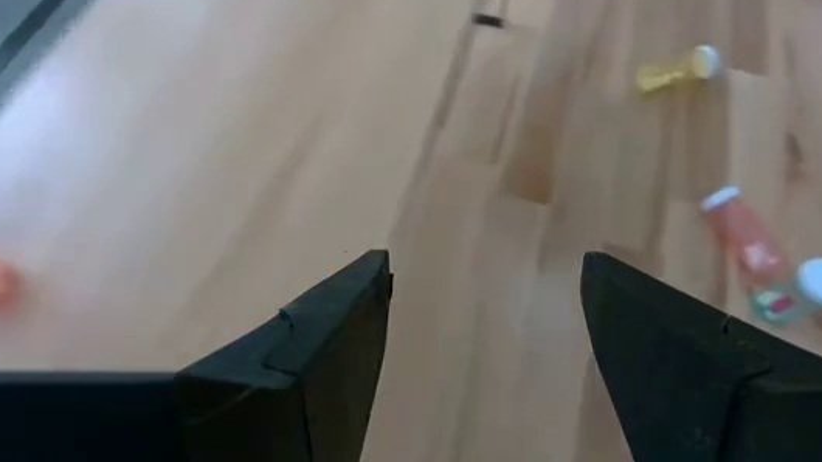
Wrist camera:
If the camera stays put, does the yellow bottle seen at (x=697, y=67) need to go right or left to end up horizontally centred? Left
Toward the yellow bottle seen at (x=697, y=67) in the image: is the orange bottle seen at (x=745, y=236) moved up or down? Up
